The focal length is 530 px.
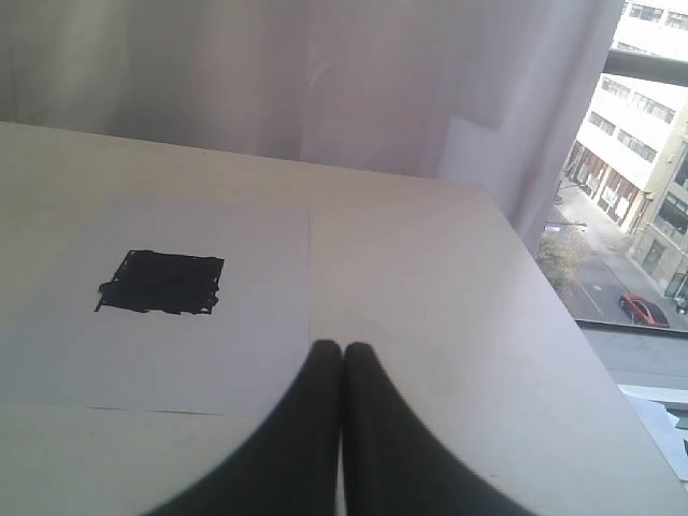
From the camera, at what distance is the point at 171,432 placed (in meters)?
0.329

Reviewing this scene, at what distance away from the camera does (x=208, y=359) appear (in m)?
0.389

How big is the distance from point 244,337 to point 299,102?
1.521 ft

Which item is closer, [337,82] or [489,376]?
[489,376]

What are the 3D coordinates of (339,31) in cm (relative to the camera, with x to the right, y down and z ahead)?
(-0.5, -28.2, 73.5)

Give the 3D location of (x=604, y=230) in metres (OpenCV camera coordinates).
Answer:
(1.112, -0.023, 2.268)

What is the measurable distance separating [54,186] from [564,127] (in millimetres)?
707

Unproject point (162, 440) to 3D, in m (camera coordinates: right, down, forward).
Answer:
(-0.109, 0.124, 0.323)

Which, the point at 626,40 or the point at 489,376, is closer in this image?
the point at 489,376

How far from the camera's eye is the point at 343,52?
750 millimetres

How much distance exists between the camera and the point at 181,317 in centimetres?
42.5

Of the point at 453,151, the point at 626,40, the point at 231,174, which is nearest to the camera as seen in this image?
the point at 231,174

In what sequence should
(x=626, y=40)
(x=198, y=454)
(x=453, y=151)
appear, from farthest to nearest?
(x=626, y=40) → (x=453, y=151) → (x=198, y=454)

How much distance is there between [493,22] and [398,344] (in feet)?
1.699

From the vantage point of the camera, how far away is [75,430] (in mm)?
321

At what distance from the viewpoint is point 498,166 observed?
0.865m

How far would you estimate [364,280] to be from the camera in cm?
51.3

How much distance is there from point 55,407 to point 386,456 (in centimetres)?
33.4

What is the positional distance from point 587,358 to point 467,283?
0.129 meters

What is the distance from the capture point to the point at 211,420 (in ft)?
1.119

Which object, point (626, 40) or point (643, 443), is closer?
point (643, 443)

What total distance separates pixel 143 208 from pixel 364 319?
51.8 cm

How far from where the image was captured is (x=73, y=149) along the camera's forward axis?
2.259 ft
